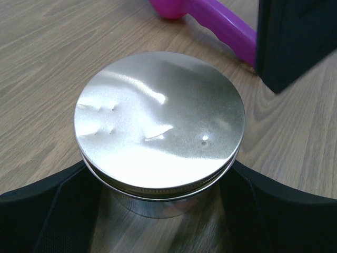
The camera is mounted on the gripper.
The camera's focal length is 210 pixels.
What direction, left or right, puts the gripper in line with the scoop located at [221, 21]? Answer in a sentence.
The lateral correction needed for the scoop located at [221, 21] is to the right.

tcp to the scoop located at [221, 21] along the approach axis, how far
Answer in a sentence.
The remaining forward travel before the fingers are even with the scoop located at [221, 21] is 140 millimetres.

